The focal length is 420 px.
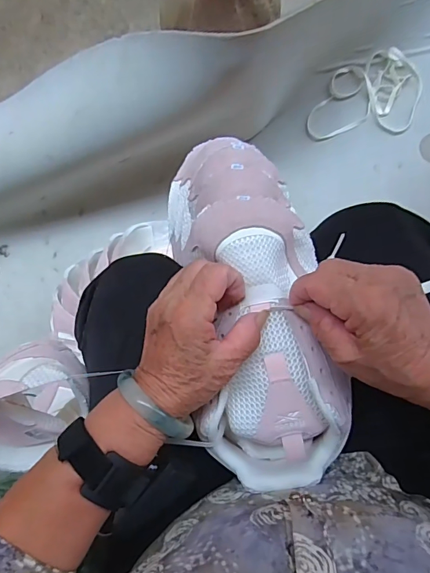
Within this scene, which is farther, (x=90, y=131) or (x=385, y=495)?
(x=90, y=131)

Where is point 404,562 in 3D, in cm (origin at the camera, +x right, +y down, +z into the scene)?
(10.3, 15.0, 21.6)

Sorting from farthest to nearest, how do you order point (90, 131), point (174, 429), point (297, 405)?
point (90, 131)
point (297, 405)
point (174, 429)

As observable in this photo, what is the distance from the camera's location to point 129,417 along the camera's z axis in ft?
0.892

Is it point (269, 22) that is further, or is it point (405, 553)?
point (269, 22)

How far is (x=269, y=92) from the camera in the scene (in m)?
0.726

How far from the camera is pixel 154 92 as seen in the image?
2.031ft

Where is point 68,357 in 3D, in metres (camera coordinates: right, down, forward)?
(-0.141, 0.069, 0.389)

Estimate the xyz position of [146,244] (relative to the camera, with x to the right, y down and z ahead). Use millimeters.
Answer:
(-114, -66, 699)

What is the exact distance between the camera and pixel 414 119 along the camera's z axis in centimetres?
79.3

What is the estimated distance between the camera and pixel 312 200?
812mm

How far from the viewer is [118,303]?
0.369m

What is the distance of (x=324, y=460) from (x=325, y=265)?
15.8 centimetres

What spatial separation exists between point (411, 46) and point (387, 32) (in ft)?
0.153

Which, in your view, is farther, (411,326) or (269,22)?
(269,22)

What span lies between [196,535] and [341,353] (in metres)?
0.149

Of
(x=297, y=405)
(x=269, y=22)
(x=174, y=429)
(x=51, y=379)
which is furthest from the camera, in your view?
(x=269, y=22)

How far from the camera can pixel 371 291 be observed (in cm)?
25.5

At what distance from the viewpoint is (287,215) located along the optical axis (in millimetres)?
343

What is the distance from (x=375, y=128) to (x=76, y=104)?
50.9 cm

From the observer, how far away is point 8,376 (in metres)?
0.337

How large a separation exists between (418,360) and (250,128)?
64.3cm

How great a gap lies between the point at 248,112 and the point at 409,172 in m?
0.300
